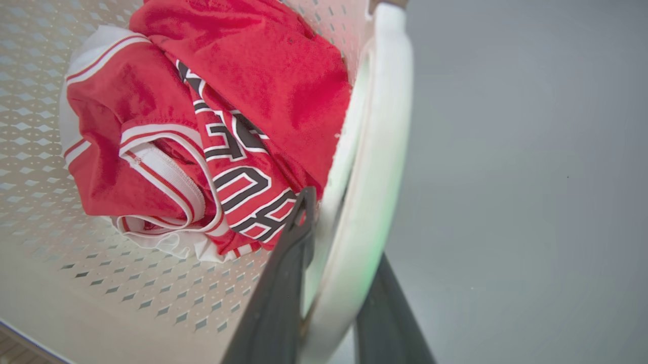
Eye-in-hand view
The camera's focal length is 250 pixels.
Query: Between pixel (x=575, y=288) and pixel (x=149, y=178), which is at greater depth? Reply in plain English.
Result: It would be pixel (x=575, y=288).
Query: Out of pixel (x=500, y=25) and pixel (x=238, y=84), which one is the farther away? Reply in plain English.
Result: Pixel (x=500, y=25) is the farther one.
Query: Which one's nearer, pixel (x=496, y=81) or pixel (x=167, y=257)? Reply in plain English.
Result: Pixel (x=167, y=257) is closest.
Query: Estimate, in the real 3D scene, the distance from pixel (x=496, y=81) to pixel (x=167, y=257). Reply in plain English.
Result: roughly 36.4 cm
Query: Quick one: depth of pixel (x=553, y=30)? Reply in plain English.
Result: Pixel (x=553, y=30) sits about 25.2 cm away.
